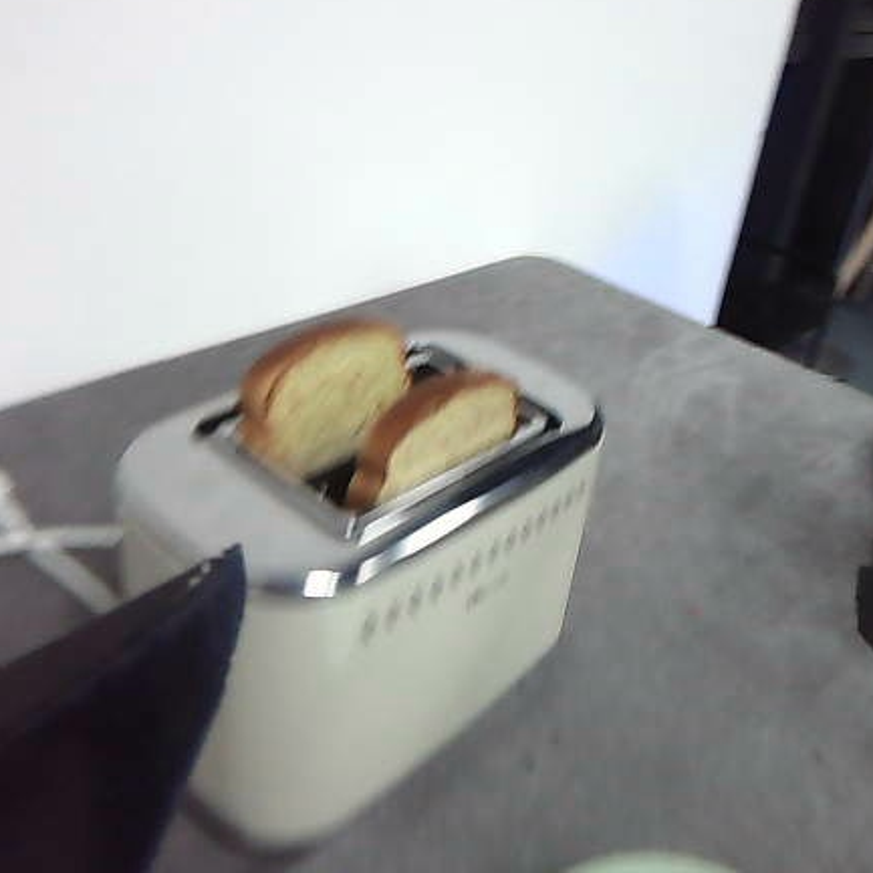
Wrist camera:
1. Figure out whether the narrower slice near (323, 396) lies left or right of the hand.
Left for the narrower slice near (323, 396).
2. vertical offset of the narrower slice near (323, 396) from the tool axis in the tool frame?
Shift 10 centimeters down.
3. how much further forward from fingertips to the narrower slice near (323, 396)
That'd be 33 centimeters.
